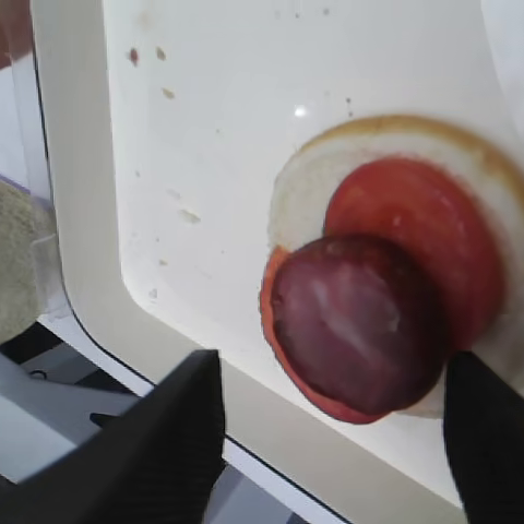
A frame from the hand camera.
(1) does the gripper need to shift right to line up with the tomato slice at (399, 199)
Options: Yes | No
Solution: Yes
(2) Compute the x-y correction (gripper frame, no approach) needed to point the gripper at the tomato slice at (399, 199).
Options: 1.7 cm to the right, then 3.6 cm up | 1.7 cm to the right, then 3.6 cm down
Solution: 1.7 cm to the right, then 3.6 cm up
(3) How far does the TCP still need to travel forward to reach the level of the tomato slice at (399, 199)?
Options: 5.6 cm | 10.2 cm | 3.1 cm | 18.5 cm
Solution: 3.1 cm
